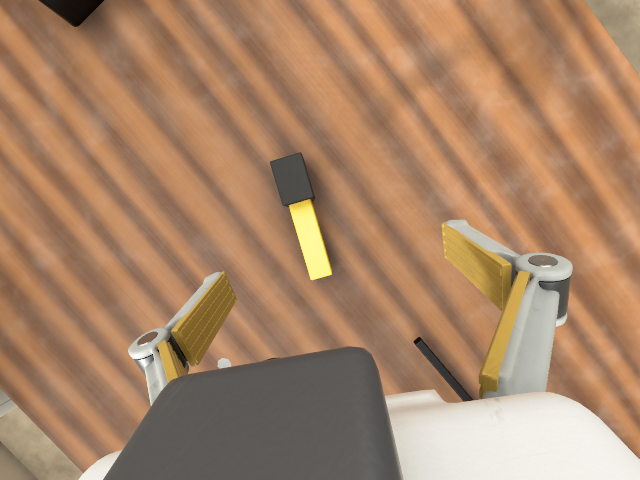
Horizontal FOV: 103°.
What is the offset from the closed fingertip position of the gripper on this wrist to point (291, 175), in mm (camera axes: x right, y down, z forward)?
(-39, -85, 104)

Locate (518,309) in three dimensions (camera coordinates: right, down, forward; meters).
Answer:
(0.064, 0.022, 0.083)

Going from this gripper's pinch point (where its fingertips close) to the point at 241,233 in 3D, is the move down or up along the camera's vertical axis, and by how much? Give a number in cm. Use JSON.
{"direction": "up", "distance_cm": 2.4}

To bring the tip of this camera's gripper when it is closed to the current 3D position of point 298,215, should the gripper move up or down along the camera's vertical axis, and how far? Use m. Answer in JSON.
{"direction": "up", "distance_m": 0.043}

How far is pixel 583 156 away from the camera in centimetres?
30.2

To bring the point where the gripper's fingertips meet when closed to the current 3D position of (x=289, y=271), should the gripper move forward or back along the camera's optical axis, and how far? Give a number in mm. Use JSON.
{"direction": "forward", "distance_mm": 150}

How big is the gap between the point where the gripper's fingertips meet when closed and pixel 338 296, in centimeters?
16.2

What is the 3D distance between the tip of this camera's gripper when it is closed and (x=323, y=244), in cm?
12.1

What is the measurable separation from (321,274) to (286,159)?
0.133 meters

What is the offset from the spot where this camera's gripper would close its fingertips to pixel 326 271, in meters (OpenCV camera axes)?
(0.000, 0.020, 0.122)

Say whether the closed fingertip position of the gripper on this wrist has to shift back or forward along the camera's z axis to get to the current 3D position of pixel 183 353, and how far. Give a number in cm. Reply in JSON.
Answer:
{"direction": "back", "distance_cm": 4.4}

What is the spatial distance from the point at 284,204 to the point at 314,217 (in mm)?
36

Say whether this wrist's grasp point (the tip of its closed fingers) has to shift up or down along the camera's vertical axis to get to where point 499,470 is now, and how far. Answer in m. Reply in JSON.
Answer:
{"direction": "down", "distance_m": 0.016}

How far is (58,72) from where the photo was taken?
1.006 feet

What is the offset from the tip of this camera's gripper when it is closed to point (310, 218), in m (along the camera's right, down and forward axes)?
(-0.019, -0.040, 0.117)

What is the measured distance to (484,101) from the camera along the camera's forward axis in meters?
0.299

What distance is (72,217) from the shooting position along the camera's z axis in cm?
32.2

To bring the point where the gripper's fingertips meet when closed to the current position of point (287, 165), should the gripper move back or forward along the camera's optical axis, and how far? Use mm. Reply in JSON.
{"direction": "forward", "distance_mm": 103}

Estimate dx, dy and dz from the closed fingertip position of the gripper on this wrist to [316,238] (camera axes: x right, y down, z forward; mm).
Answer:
(-12, -18, 119)

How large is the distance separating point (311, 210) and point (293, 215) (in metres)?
0.021
